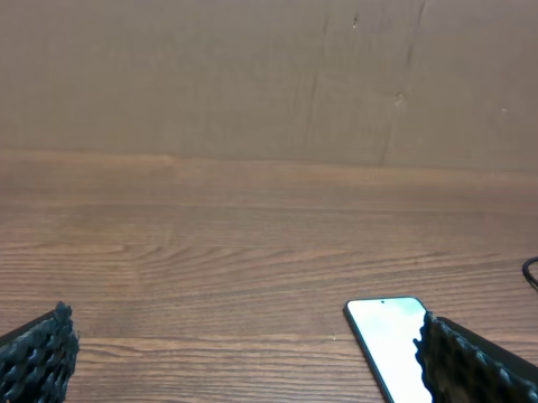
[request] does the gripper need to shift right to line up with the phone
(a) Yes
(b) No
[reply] a
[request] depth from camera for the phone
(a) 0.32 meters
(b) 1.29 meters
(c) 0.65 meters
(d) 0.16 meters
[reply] a
